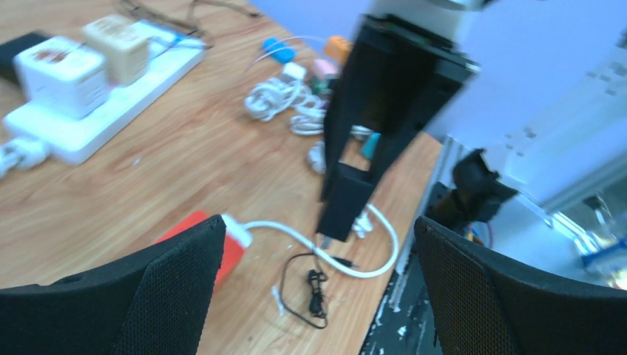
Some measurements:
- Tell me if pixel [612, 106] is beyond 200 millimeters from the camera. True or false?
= True
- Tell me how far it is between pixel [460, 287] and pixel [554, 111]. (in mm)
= 401
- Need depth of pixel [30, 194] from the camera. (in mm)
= 322
